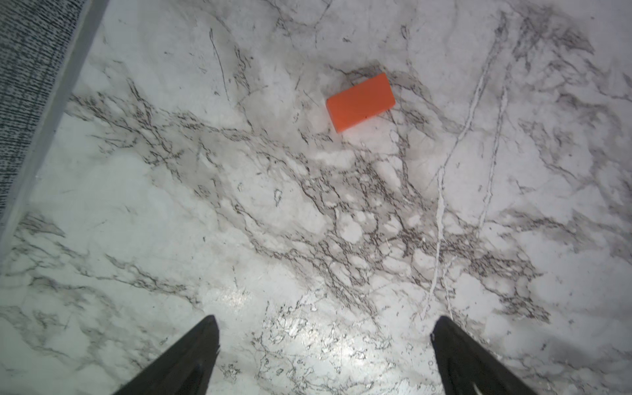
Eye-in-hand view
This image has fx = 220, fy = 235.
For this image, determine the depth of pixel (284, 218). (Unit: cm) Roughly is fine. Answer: 23 cm
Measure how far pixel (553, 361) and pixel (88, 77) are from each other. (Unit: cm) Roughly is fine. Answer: 57 cm
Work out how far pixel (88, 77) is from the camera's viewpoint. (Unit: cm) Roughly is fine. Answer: 20 cm
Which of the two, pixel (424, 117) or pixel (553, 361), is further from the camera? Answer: Pixel (553, 361)
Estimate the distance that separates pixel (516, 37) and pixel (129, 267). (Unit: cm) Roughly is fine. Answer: 45 cm
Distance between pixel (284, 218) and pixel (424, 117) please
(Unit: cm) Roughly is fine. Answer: 17 cm
